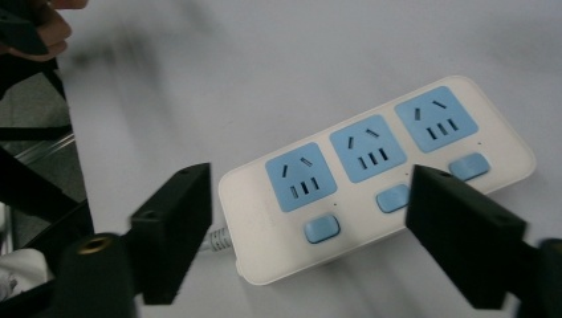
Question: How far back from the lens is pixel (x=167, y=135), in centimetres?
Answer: 24.7 centimetres

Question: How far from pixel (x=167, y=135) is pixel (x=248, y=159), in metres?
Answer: 0.080 metres

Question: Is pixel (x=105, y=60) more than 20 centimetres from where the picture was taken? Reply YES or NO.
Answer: YES

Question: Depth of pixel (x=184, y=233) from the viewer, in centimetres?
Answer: 7.9 centimetres

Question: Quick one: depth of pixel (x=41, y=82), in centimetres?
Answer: 143.3 centimetres

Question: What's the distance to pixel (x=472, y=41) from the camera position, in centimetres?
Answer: 21.5 centimetres

